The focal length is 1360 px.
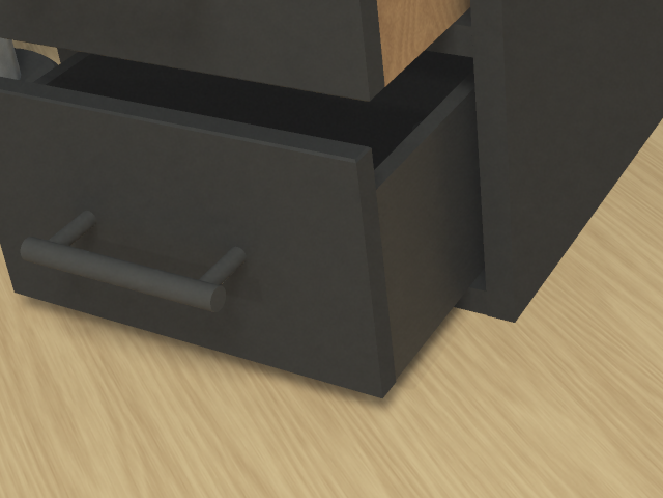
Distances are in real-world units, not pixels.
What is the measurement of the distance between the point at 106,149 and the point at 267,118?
223mm

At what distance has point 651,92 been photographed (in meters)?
0.745

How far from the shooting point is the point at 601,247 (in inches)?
26.55

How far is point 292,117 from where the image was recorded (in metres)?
0.787

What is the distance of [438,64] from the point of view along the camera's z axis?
2.703 feet

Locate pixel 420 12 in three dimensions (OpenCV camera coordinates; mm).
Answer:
(35, -93, 533)

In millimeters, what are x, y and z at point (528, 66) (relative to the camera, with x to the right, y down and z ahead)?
(85, -78, 582)

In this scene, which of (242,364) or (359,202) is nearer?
(359,202)

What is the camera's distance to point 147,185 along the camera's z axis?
57.5 cm

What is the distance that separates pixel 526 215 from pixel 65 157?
208 millimetres

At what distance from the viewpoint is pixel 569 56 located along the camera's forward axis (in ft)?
2.041

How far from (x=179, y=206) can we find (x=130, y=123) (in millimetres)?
41

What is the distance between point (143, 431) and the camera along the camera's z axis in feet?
1.954

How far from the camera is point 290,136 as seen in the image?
52.9 cm

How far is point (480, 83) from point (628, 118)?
17.7 cm

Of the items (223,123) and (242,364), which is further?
(242,364)

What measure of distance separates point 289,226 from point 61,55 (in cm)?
21.0

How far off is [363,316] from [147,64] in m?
0.227

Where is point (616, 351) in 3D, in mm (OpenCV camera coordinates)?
(128, 46, 606)

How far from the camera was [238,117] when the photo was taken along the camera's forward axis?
0.792 metres
